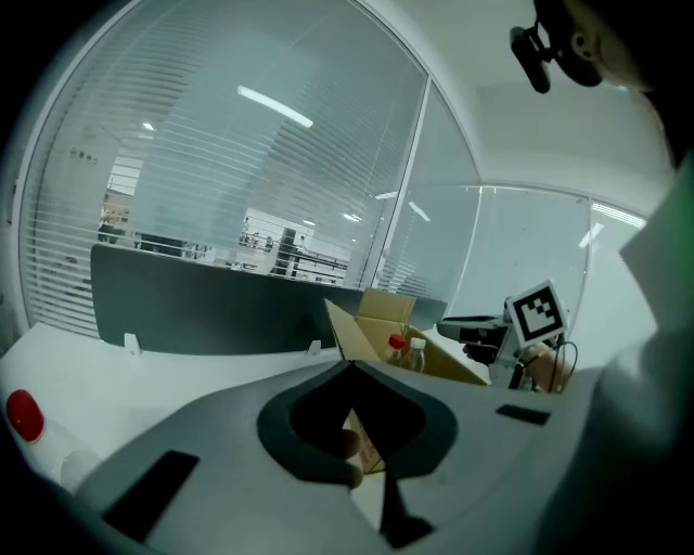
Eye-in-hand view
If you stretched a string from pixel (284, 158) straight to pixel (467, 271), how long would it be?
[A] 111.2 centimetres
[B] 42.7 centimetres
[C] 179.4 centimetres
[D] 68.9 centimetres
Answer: C
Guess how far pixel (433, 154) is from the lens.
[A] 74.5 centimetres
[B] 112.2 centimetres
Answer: A
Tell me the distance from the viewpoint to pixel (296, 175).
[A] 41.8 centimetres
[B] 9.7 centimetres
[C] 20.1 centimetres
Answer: A
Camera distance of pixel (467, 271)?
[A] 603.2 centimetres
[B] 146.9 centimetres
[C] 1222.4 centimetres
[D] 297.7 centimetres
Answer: B
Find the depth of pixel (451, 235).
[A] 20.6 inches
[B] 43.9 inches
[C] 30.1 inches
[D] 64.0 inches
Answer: B
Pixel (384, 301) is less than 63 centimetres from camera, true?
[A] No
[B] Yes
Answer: B
